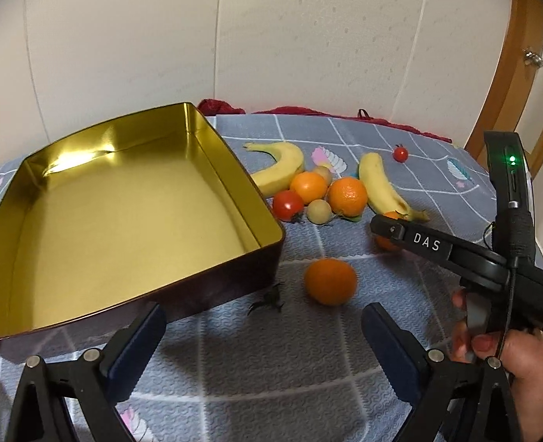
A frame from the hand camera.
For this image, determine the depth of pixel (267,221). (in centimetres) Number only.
17.4

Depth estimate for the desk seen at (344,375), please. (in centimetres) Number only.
13.7

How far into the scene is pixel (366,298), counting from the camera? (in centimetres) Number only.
18.4

